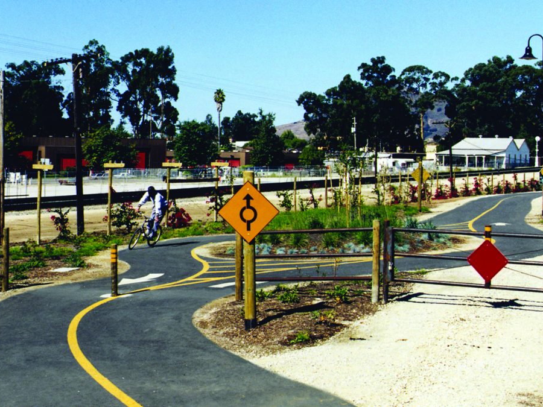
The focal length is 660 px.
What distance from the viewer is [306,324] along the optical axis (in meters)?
10.6

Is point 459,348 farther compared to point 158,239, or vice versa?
point 158,239

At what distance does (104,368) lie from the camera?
345 inches

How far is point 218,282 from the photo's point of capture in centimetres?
1573

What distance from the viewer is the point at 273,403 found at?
748 centimetres

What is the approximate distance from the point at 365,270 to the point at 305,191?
1641 inches

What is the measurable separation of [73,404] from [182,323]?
151 inches

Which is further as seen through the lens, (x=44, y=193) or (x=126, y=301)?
(x=44, y=193)

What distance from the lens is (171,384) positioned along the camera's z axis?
8102 mm

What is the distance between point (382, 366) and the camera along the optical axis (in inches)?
341

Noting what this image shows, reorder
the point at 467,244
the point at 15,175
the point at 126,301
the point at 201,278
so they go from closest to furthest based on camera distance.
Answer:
1. the point at 126,301
2. the point at 201,278
3. the point at 467,244
4. the point at 15,175

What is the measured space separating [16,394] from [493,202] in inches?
1539

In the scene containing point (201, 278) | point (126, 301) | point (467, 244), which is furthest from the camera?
point (467, 244)

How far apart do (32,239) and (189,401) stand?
21.8 meters

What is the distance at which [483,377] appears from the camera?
8101 millimetres

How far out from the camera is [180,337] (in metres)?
10.3

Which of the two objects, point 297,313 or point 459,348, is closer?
point 459,348

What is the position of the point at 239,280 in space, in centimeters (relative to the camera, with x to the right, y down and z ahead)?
(-62, 147, 1259)

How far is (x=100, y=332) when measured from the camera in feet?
34.9

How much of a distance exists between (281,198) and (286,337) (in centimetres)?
4173

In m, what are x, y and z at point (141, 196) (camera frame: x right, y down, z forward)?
(-9.48, -0.53, 48.00)

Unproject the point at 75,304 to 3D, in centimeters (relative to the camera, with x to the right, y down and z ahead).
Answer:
(-383, 198, 1287)

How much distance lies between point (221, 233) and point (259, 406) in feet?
66.4
